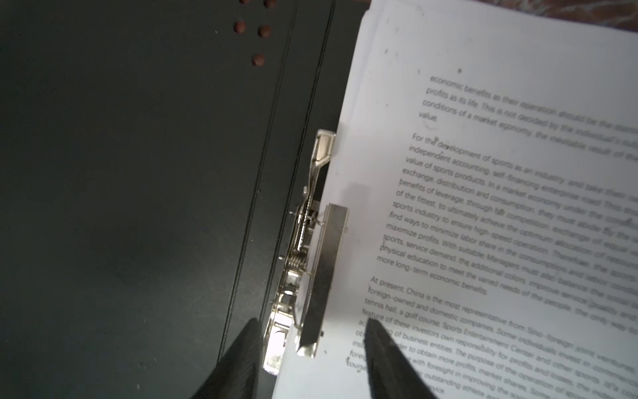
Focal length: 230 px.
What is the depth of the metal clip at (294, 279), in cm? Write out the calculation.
Physical size: about 13.4 cm
Opposite edges: (271, 373), (333, 132)
Apparent size = sqrt((333 - 271)^2 + (373 - 132)^2) = 249 px
Depth = focal length * physical size / apparent size = 230 * 13.4 / 249 = 12.4 cm
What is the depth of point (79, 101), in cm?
14.0
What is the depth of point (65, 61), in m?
0.140
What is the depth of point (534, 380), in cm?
11.6
